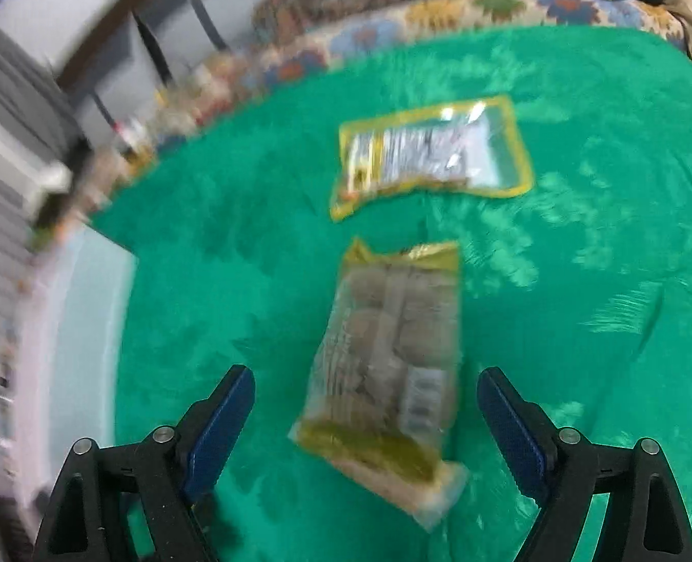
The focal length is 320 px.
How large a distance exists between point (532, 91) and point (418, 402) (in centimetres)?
28.0

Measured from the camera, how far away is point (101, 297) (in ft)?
1.025

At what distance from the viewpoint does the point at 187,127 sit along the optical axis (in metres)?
0.680

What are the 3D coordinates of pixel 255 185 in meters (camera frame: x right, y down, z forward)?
(-0.092, -0.096, 0.301)

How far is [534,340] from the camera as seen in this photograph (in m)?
0.151

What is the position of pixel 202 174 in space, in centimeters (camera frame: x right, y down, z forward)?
(-18.5, -13.5, 36.1)

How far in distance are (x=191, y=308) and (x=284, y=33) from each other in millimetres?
782

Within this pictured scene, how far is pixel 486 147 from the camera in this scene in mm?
188

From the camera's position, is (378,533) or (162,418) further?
(162,418)

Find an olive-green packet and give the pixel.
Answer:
(393, 354)

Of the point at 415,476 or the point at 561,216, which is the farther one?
the point at 561,216

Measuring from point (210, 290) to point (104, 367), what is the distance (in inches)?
8.00

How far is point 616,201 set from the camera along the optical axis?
0.504ft

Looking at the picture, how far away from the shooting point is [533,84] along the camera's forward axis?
0.713ft

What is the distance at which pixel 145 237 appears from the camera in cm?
36.9

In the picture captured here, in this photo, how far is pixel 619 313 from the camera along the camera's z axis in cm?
13.2

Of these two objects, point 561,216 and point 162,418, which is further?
point 162,418
